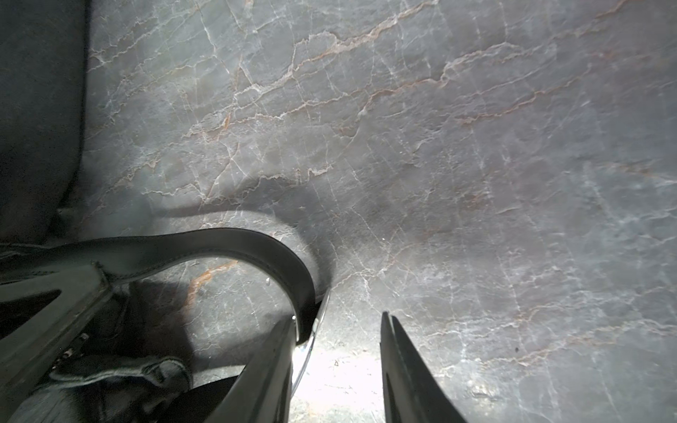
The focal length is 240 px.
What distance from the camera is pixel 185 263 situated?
178mm

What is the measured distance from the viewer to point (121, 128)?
191mm

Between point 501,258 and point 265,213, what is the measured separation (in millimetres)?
146

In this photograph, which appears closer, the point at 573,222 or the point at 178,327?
the point at 573,222

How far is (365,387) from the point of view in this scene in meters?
0.15

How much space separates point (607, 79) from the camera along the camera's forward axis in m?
0.12

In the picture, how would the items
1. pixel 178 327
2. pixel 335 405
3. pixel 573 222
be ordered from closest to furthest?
pixel 573 222, pixel 335 405, pixel 178 327

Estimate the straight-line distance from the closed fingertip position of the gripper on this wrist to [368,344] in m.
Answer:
0.06

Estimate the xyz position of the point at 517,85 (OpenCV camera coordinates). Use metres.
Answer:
(0.102, -0.063, 0.131)

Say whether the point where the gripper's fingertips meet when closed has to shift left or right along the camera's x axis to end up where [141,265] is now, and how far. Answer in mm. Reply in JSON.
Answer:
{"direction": "left", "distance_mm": 110}

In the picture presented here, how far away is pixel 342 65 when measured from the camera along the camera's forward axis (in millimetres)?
152

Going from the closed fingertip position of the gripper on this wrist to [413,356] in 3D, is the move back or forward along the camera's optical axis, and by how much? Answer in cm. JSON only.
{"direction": "back", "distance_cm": 2.9}

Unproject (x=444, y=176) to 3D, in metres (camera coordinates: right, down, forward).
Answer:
(0.065, -0.017, 0.139)

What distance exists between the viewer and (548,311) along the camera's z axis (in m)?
0.13

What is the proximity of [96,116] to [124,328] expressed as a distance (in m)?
0.16

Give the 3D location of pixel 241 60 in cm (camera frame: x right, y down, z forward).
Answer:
(-6.6, -9.7, 16.8)

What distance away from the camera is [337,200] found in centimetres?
15.2

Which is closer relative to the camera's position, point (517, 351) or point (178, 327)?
point (517, 351)

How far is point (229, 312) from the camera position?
169mm

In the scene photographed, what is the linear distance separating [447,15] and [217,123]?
0.16 meters

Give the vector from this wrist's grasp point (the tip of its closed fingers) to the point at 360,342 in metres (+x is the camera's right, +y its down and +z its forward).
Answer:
(0.016, 0.028, 0.053)

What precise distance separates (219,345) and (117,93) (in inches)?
8.00

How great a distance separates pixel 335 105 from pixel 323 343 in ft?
0.47

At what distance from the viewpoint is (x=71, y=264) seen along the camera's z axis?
0.13m

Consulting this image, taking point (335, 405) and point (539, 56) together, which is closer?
point (539, 56)

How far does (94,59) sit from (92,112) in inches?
1.63

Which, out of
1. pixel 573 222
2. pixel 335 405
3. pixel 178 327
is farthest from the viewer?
pixel 178 327
